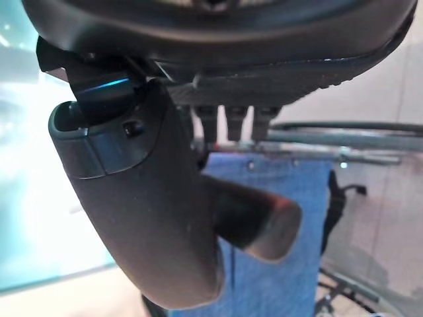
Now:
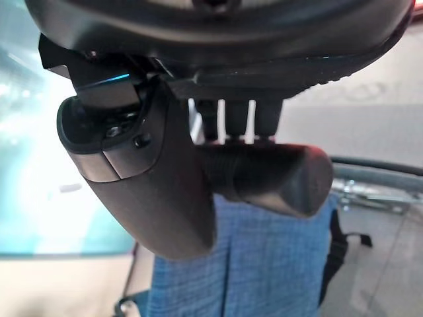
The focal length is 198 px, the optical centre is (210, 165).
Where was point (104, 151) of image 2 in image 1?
moved
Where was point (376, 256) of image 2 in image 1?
[373, 204]
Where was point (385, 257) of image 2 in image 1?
[382, 202]
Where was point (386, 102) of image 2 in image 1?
hidden
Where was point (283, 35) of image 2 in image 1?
on the gripper
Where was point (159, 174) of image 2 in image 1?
on the gripper
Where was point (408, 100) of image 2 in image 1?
hidden
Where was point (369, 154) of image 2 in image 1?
[349, 110]
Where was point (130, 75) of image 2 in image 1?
on the gripper
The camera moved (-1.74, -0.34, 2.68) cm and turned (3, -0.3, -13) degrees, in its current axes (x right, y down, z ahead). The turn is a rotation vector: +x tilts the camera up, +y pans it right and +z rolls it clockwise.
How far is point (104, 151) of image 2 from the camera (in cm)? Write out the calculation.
In image 1: it moved, so can't triangulate
Depth: about 5.4 cm
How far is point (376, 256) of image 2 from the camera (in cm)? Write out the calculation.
In image 1: (373, 204)
Lens distortion: small
Corrected for the turn = (373, 204) rotated by (-3, 0.3, 13) degrees = (363, 252)
Shift in x = 363 - 376 = -13 px
Pixels from centre = 363 - 210 = 153 px
Depth = (focal length * move right - pixels from centre * move ahead) / shift = (198 * (-1.74) - 153 * 2.68) / (-13) = (-344.52 - 410.04) / (-13) = -754.56 / (-13) = 58.0 cm
